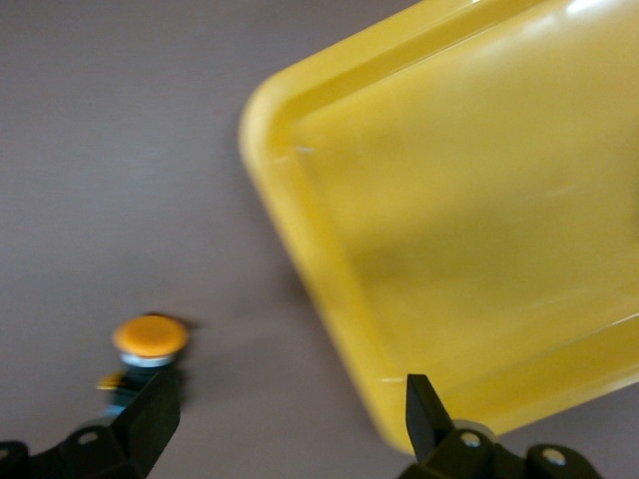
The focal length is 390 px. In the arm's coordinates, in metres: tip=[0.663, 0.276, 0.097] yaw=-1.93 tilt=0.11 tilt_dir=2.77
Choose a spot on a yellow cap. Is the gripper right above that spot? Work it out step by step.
Yellow cap: pixel (150, 336)
Spot straight below the gripper: (304, 297)
Offset right in the image ≈ -0.097 m
Offset up in the image ≈ -0.016 m
Image right, in the arm's axes = (cos(yaw), sin(yaw)) = (cos(-1.93), sin(-1.93)) = (-0.352, -0.936)
Image up, in the arm's axes = (-sin(yaw), cos(yaw)) = (0.936, -0.352)
Move = offset right · image right + offset up · image up = -0.097 · (-0.352, -0.936) + (-0.016) · (0.936, -0.352) = (0.019, 0.096) m
Target = tip + move = (0.663, 0.276) + (0.019, 0.096) = (0.682, 0.372) m
Length of the move = √(0.019² + 0.096²) = 0.098 m
Lined up (within 0.02 m)? 0.098 ≥ 0.02, so no
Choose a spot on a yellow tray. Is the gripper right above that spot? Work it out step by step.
Yellow tray: pixel (442, 162)
Spot straight below the gripper: (304, 297)
Offset right in the image ≈ 0.087 m
Offset up in the image ≈ 0.087 m
Image right, in the arm's axes = (cos(yaw), sin(yaw)) = (cos(-1.93), sin(-1.93)) = (-0.352, -0.936)
Image up, in the arm's axes = (-sin(yaw), cos(yaw)) = (0.936, -0.352)
Move = offset right · image right + offset up · image up = 0.087 · (-0.352, -0.936) + 0.087 · (0.936, -0.352) = (0.051, -0.112) m
Target = tip + move = (0.663, 0.276) + (0.051, -0.112) = (0.714, 0.164) m
Length of the move = √(0.051² + (-0.112)²) = 0.123 m
Lined up (within 0.02 m)? 0.123 ≥ 0.02, so no
